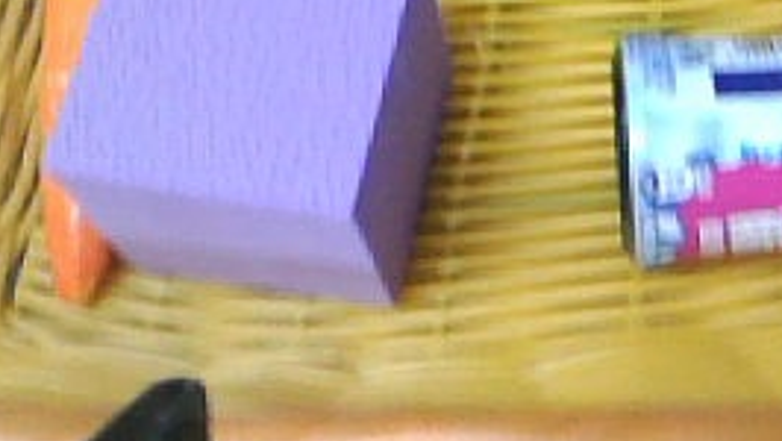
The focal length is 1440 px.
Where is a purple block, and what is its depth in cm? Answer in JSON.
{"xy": [245, 133], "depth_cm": 27.1}
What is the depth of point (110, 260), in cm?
31.7
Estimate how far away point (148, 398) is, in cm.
10.8
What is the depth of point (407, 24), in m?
0.286
